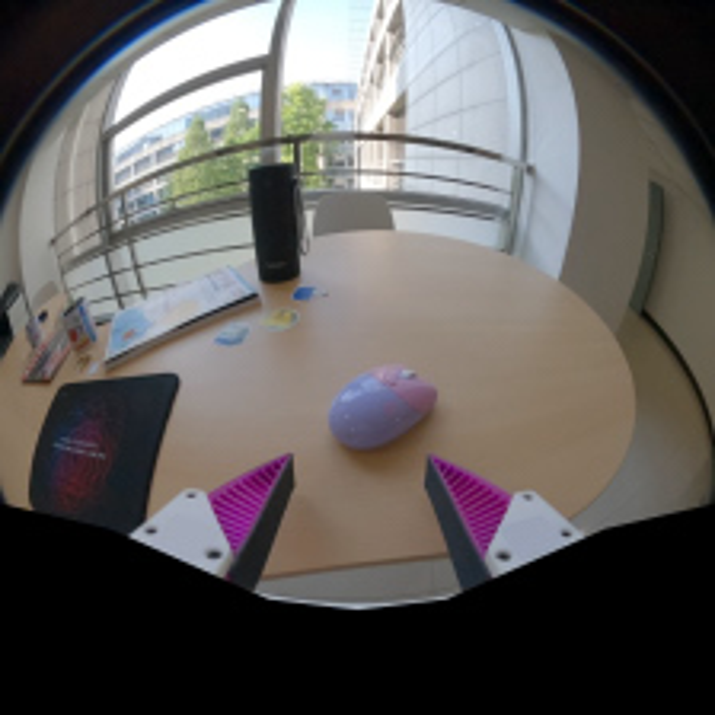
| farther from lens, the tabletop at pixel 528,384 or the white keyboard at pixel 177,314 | white keyboard |
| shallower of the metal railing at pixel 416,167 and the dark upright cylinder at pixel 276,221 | dark upright cylinder |
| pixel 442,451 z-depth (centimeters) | 21 |
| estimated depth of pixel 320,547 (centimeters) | 15 |
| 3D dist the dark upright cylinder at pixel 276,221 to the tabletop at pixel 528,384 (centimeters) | 43 |
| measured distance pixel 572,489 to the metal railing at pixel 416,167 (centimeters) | 166 |
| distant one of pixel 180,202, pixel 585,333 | pixel 180,202 |
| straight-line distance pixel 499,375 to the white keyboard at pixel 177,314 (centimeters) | 46 |
